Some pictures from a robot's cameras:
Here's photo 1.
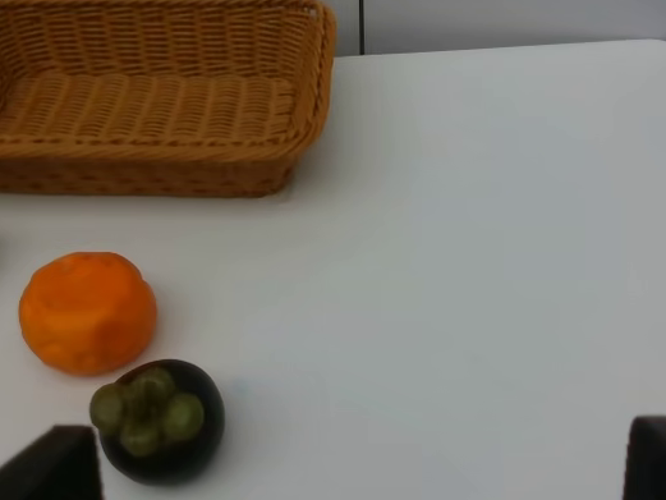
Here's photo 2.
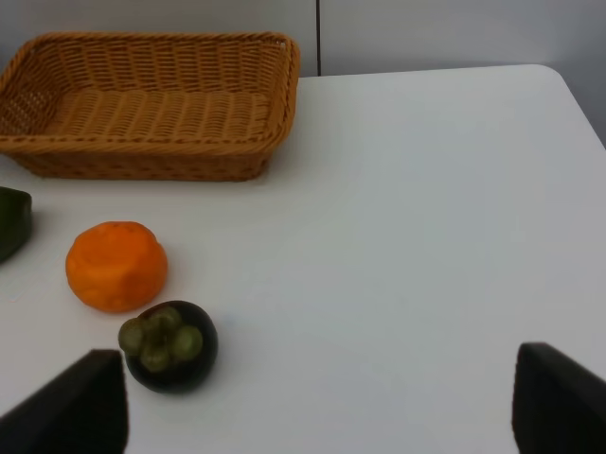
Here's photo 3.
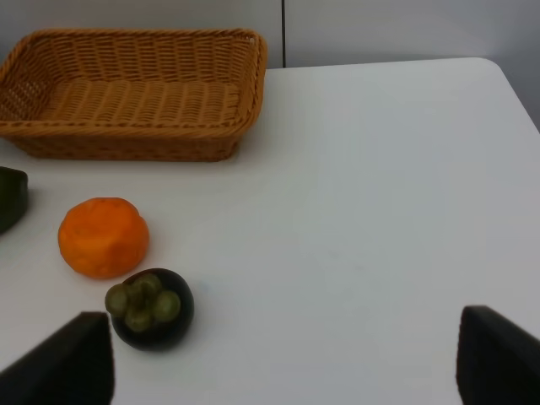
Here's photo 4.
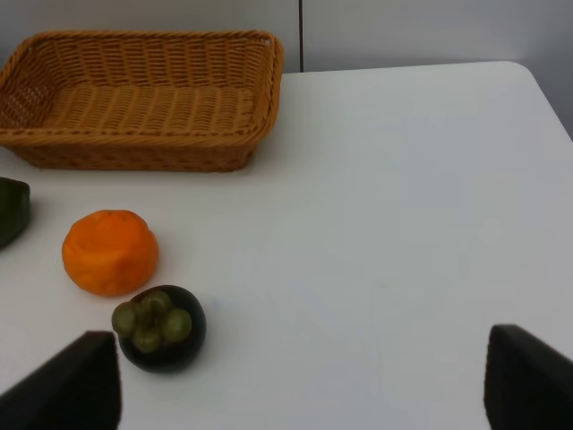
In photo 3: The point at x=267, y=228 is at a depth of 49 cm.
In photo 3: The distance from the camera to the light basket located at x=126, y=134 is 49 cm.
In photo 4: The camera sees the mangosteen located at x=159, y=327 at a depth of 38 cm.
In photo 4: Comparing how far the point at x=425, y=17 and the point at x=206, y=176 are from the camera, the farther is the point at x=425, y=17.
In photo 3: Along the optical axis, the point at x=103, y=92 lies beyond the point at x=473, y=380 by 53 cm.
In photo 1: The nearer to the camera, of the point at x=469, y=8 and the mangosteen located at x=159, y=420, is the mangosteen located at x=159, y=420.
